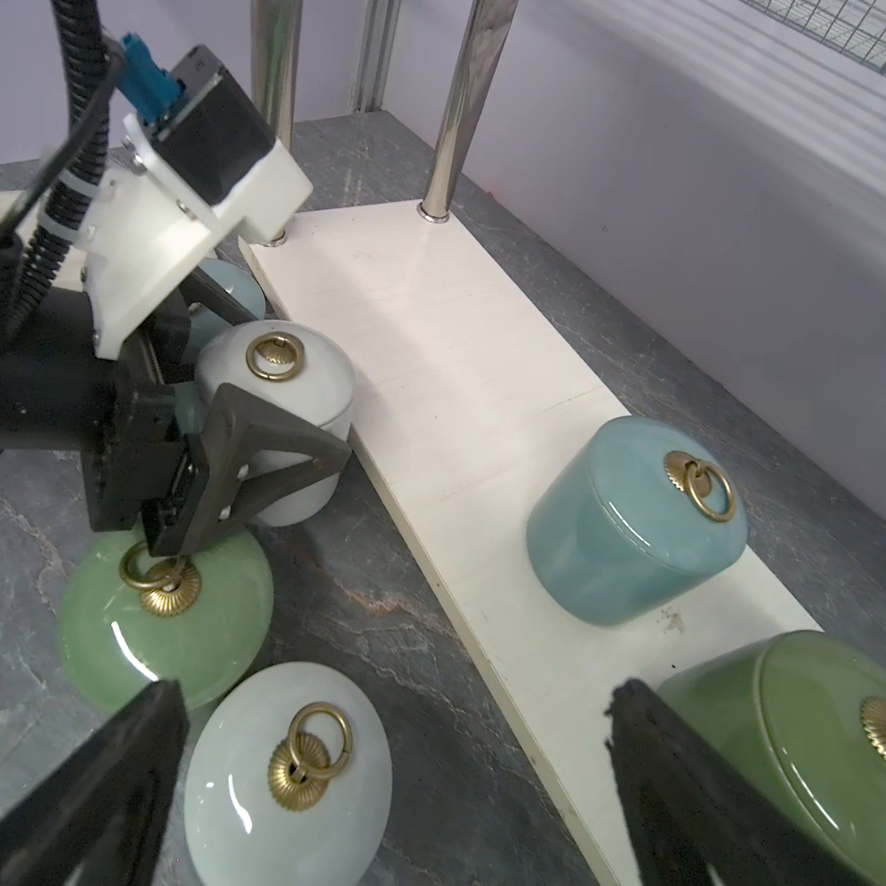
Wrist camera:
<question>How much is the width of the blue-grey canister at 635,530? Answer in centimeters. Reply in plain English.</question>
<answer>The breadth of the blue-grey canister at 635,530 is about 9.7 centimeters.</answer>
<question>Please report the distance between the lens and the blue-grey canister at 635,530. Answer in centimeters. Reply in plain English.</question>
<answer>From the viewpoint of this photo, the blue-grey canister at 635,530 is 20.7 centimeters away.</answer>
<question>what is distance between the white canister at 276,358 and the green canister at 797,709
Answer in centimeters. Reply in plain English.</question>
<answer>The straight-line distance between the white canister at 276,358 and the green canister at 797,709 is 23.5 centimeters.</answer>
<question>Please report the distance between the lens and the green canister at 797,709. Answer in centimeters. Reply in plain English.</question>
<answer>The z-distance from the camera to the green canister at 797,709 is 17.5 centimeters.</answer>
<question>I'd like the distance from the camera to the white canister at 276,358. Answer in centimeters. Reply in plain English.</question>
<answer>The camera is separated from the white canister at 276,358 by 22.2 centimeters.</answer>
